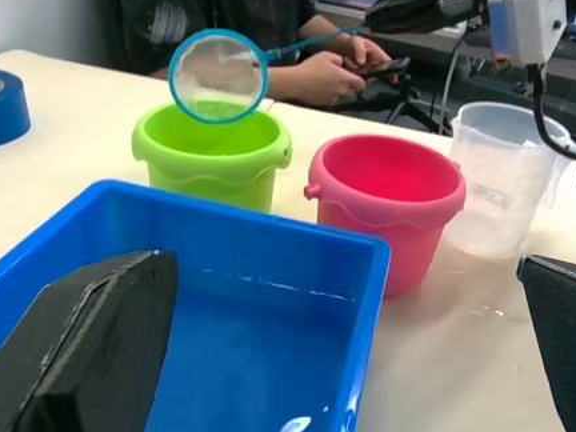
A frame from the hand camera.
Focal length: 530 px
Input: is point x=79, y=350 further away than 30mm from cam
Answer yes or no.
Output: Yes.
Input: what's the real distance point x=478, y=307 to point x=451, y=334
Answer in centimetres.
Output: Estimated: 4cm.
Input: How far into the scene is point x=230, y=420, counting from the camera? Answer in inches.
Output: Looks like 11in.
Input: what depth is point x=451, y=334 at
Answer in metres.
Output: Roughly 0.36m from the viewpoint.
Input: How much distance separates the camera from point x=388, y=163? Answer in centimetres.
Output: Point x=388, y=163 sits about 42cm away.
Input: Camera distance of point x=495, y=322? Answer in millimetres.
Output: Around 376mm.
